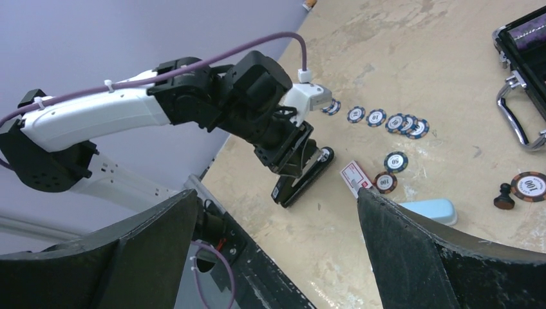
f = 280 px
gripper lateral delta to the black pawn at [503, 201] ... Right 28.1 cm
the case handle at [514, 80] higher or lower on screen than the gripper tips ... Higher
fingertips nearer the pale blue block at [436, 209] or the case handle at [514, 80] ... The pale blue block
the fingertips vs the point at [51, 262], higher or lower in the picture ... Higher
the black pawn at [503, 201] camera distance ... 34.3 cm
